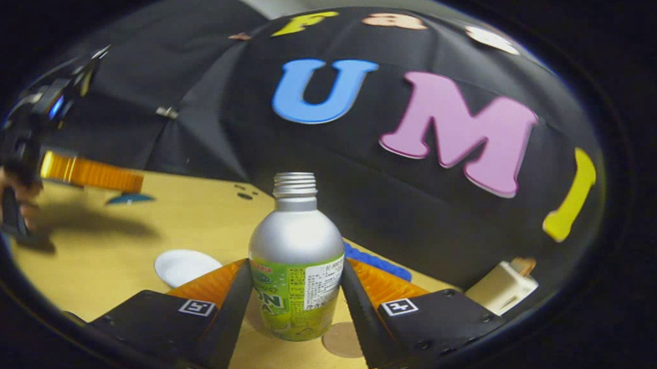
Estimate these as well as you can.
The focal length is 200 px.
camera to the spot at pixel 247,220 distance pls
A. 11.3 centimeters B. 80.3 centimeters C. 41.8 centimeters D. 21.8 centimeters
C. 41.8 centimeters

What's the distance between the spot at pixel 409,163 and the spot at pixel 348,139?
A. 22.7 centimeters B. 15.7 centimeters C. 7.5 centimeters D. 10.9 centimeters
B. 15.7 centimeters

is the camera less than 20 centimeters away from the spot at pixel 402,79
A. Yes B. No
B. No

